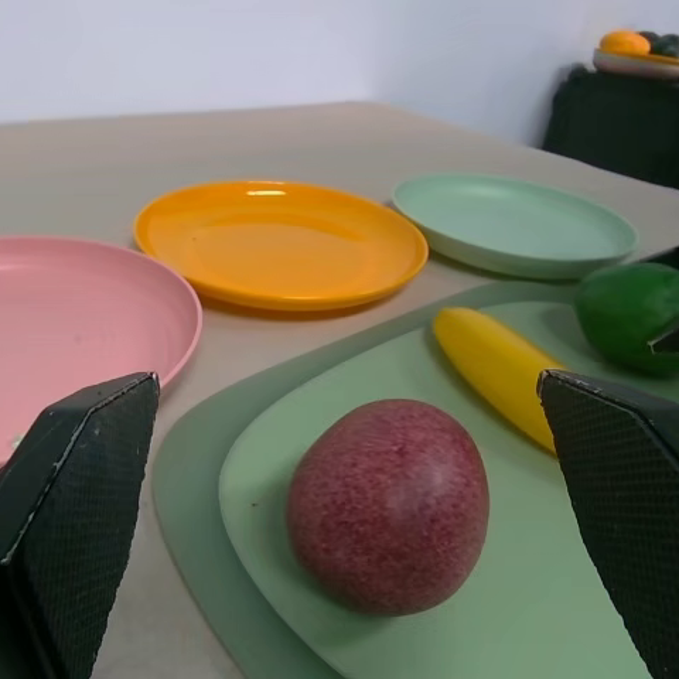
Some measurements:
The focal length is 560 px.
To fit around the fruit at (389,488), the fingers should spread 5.8 centimetres.
Between the fruit at (389,488) and the mint green plate at (559,236), the more distant from the lens is the mint green plate.
The yellow banana at (500,364) lies at roughly 24.8 centimetres from the camera.
The Euclidean distance from the mint green plate at (559,236) to the yellow banana at (500,364) measures 25.2 centimetres.
